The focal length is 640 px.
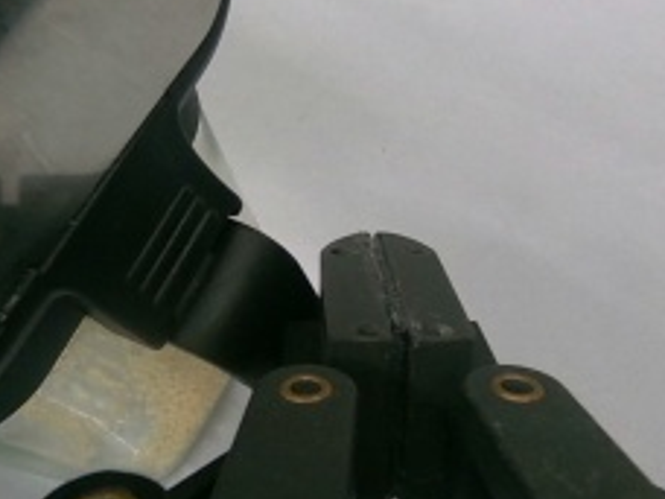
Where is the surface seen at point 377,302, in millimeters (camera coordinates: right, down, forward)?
(6, 7, 86)

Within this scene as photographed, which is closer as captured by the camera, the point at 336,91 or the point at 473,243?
the point at 473,243

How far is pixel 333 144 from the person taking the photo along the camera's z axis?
18.1 centimetres

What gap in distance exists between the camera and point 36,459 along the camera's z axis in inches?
5.90

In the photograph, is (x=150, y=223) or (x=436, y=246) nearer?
(x=150, y=223)

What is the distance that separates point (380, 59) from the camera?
0.19 metres

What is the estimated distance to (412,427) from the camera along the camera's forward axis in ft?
0.26

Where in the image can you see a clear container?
[126, 409]

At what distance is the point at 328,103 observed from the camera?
0.615ft

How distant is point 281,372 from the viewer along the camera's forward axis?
74mm

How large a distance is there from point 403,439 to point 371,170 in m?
0.10

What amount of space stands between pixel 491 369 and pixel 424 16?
0.15 m

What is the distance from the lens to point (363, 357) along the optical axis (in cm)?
7.8

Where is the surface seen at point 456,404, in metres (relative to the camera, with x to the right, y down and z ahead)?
(0.014, 0.018, 0.074)

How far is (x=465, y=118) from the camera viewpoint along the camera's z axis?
17.7 centimetres

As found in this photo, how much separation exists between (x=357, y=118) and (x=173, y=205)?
0.10 meters

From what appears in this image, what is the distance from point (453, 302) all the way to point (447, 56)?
122 mm

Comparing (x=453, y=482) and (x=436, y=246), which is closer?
(x=453, y=482)
